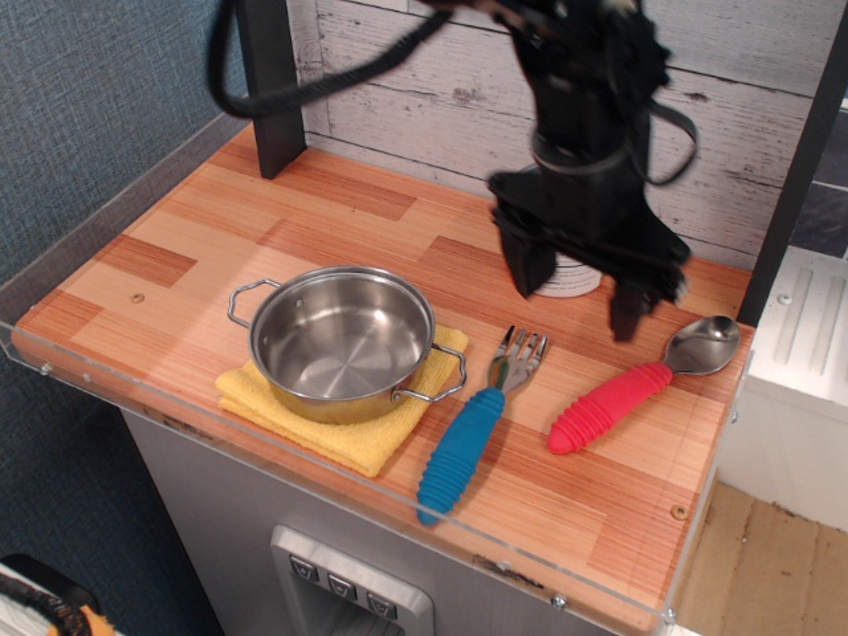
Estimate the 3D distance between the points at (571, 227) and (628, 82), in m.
0.079
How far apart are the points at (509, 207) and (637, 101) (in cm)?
9.6
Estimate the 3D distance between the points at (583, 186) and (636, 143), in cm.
3.4
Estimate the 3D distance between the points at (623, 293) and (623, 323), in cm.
2.3
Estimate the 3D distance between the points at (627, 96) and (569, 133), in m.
0.028
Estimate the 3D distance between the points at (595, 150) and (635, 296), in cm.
7.5
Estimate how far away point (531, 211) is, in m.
0.371
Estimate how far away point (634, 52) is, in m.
0.293
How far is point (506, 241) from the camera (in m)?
0.395
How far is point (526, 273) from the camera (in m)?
0.407
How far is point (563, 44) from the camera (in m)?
0.313
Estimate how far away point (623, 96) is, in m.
0.296
